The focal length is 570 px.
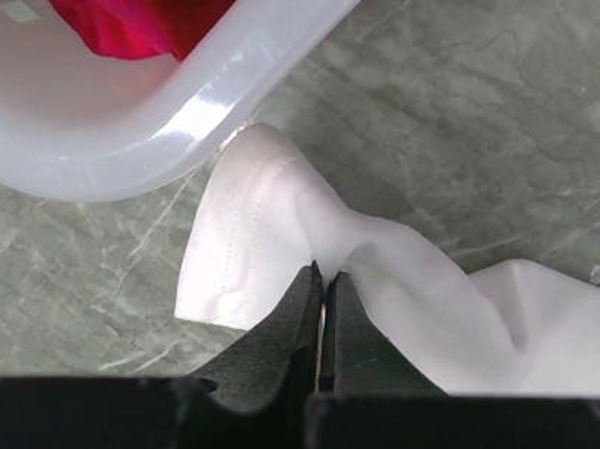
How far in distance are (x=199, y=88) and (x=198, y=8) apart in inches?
0.83

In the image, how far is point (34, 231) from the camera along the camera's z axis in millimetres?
242

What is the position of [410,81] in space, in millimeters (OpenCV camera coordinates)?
(38, -49, 193)

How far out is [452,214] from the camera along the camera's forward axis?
0.206 metres

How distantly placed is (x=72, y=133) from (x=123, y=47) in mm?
31

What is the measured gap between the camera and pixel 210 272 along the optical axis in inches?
7.28

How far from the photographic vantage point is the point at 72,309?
0.252 meters

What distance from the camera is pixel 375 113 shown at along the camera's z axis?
7.83 inches

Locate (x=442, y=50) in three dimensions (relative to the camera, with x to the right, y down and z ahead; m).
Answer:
(0.048, -0.058, 0.187)

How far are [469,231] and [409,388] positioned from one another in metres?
0.140

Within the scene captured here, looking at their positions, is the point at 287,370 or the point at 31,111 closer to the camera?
the point at 287,370

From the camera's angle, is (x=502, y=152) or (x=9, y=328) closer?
(x=502, y=152)

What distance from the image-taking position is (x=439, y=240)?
0.211m

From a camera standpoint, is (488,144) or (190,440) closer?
(190,440)

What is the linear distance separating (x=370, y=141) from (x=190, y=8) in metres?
0.105

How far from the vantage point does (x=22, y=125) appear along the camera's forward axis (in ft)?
0.354

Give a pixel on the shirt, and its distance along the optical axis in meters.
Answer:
[471, 313], 0.204 meters

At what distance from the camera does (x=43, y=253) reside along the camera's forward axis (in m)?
0.245
